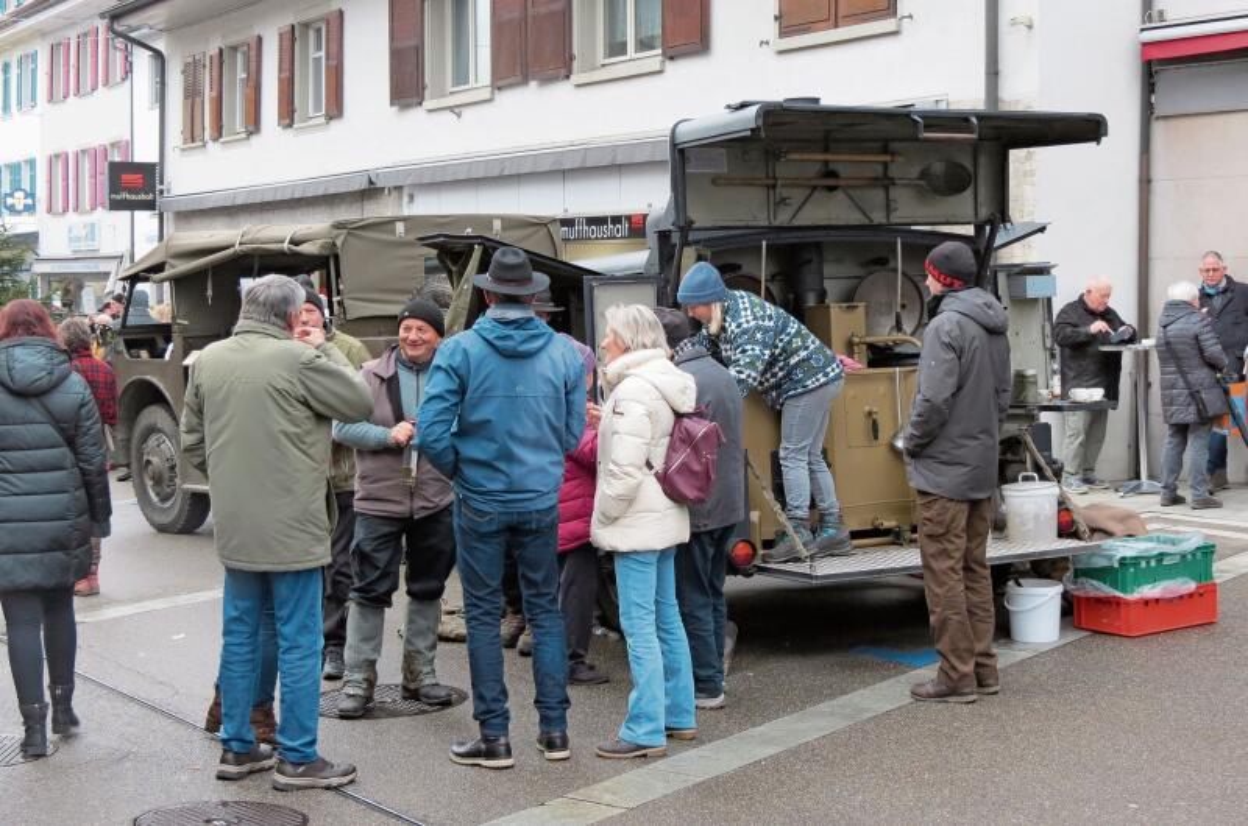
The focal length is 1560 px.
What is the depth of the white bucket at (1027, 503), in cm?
770.3
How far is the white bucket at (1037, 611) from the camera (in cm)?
768.8
